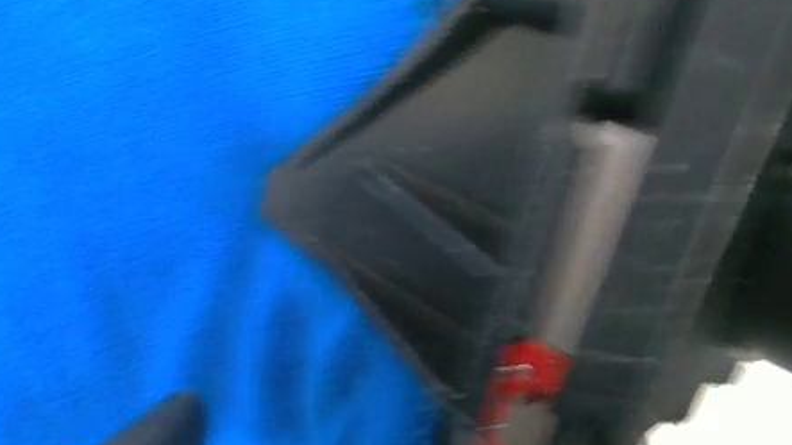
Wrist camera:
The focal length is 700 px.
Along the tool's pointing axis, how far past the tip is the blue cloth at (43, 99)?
0.052 m.
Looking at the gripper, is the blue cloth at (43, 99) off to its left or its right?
Left.
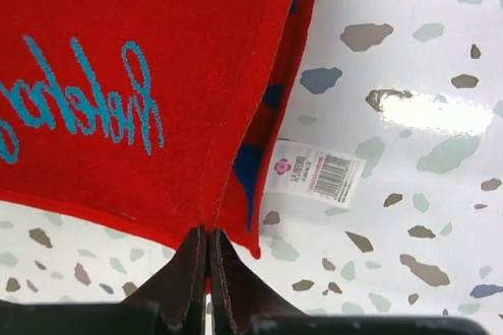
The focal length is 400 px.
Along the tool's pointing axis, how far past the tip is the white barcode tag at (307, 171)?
0.061 m.
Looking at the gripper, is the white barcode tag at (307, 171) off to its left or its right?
Right.
